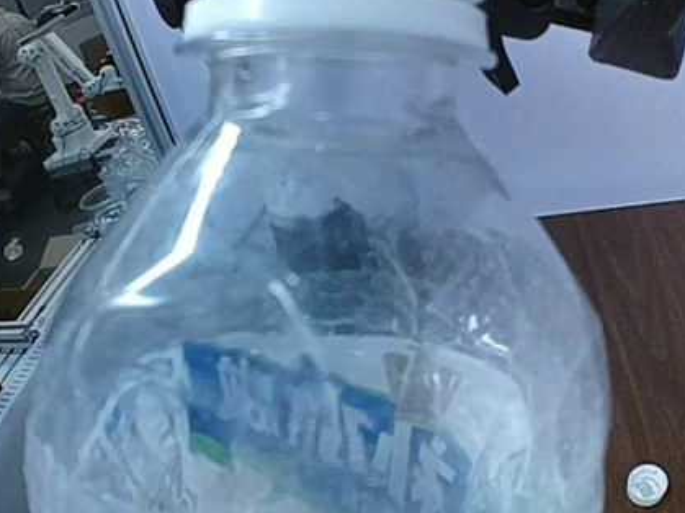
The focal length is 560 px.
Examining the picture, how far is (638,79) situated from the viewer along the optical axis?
1.884 feet

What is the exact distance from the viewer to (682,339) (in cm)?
45.0

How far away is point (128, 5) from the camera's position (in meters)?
0.620

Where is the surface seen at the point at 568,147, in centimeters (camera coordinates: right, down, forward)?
(28.0, -13.3, 64.1)

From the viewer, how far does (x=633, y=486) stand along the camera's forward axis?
14.03 inches

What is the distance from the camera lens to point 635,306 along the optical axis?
50.1cm

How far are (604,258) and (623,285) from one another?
47 mm

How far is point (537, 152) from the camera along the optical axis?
65.4cm

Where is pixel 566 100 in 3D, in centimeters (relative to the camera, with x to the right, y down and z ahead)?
(26.8, -18.4, 60.8)

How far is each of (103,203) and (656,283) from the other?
852 millimetres

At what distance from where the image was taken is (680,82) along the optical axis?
1.858 feet

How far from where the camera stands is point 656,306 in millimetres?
493

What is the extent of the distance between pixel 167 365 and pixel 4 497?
59.3 centimetres

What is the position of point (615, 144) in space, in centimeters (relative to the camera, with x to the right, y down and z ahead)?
(34.1, -13.8, 62.7)

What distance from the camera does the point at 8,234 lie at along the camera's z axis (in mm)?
2979

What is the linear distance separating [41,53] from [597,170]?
1.184 meters

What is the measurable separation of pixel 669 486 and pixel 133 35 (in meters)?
0.753

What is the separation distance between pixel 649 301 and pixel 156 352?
55.0 cm
